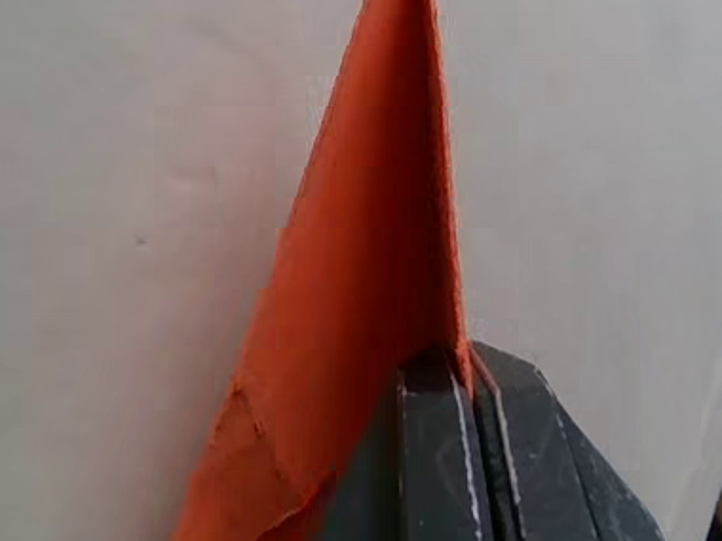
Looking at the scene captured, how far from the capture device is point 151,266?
0.096 metres

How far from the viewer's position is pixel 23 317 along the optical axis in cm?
8.3

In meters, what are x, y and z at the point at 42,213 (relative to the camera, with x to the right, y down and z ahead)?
(-0.036, -0.006, 0.086)

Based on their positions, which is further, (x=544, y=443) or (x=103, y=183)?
(x=103, y=183)

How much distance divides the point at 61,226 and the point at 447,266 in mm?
44

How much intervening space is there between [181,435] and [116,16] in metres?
0.053

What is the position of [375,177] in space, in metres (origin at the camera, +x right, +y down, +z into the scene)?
(0.002, -0.011, 0.091)

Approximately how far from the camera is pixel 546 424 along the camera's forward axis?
0.073 meters

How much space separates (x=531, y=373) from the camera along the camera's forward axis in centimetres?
8.1

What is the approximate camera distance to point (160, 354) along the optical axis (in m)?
0.096

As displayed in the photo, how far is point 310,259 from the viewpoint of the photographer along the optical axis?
0.090 meters

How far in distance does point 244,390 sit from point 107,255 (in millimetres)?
23

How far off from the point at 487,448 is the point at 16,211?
0.056m

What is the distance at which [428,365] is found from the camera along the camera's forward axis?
0.263 ft

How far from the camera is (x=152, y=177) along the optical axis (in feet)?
0.317

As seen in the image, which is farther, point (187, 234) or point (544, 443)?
point (187, 234)
